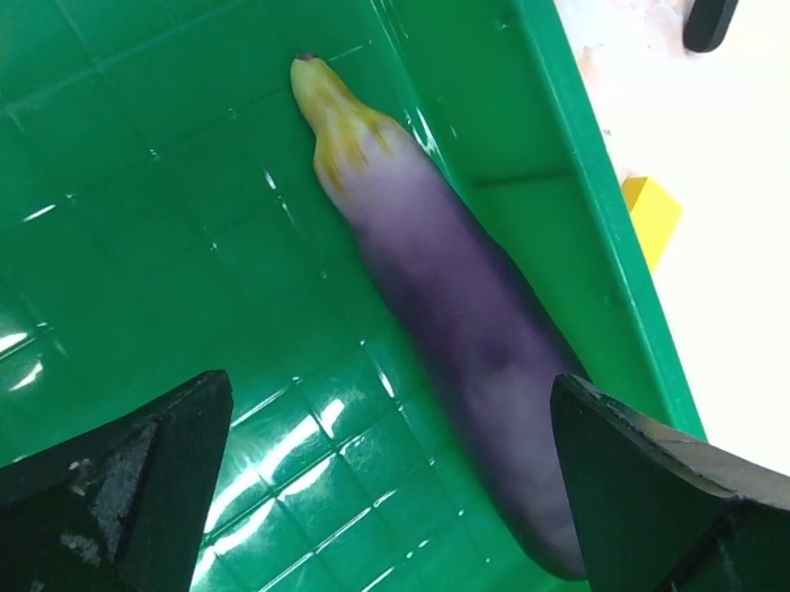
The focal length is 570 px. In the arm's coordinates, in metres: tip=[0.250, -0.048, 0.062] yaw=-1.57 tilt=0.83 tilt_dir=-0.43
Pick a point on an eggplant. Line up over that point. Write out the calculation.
Eggplant: pixel (463, 315)
Where the gripper would land: (328, 356)
Error right in the picture ≈ 0.029 m
Error up in the picture ≈ 0.017 m
Picture right, in the arm's axes = (cos(yaw), sin(yaw)) = (cos(-1.57), sin(-1.57)) = (0.001, -1.000)
Picture up, in the arm's axes = (-sin(yaw), cos(yaw)) = (1.000, 0.001)
Move = error right × picture right + error up × picture up = 0.029 × (0.001, -1.000) + 0.017 × (1.000, 0.001) = (0.017, -0.029) m
Target = tip + move = (0.250, -0.048) + (0.017, -0.029) = (0.267, -0.077) m
Distance to move = √(0.017² + (-0.029)²) = 0.034 m
Lined up before the move (within 0.02 m)? 0.034 ≥ 0.02, so no
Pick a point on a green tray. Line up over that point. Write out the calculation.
Green tray: pixel (17, 158)
Where the gripper would land: (328, 356)
Error right in the picture ≈ -0.085 m
Error up in the picture ≈ 0.060 m
Picture right, in the arm's axes = (cos(yaw), sin(yaw)) = (cos(-1.57), sin(-1.57)) = (0.001, -1.000)
Picture up, in the arm's axes = (-sin(yaw), cos(yaw)) = (1.000, 0.001)
Move = error right × picture right + error up × picture up = -0.085 × (0.001, -1.000) + 0.060 × (1.000, 0.001) = (0.060, 0.085) m
Target = tip + move = (0.250, -0.048) + (0.060, 0.085) = (0.310, 0.037) m
Distance to move = √(0.060² + 0.085²) = 0.104 m
Lined up before the move (within 0.02 m)? 0.104 ≥ 0.02, so no
